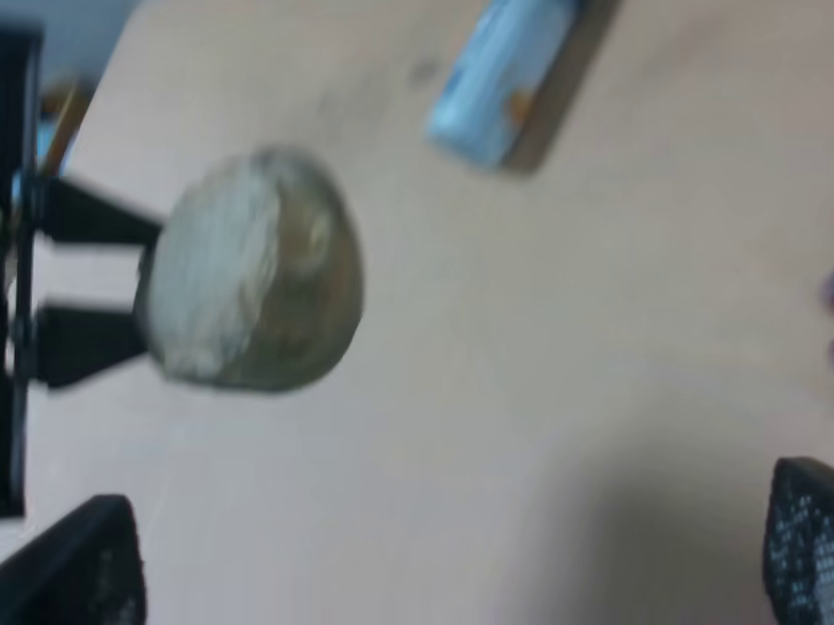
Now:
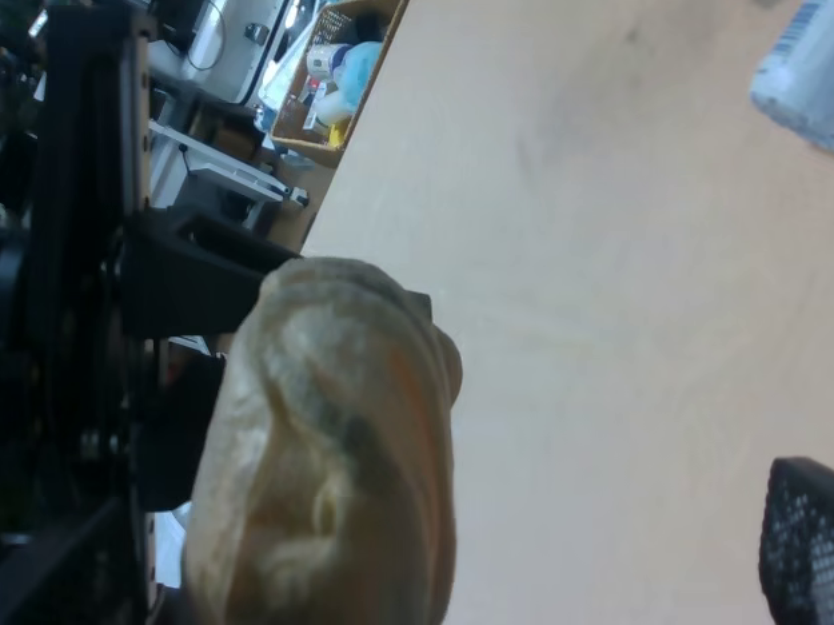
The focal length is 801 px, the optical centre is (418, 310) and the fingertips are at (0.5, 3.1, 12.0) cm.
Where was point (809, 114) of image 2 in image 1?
[468, 136]
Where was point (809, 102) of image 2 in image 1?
[467, 127]
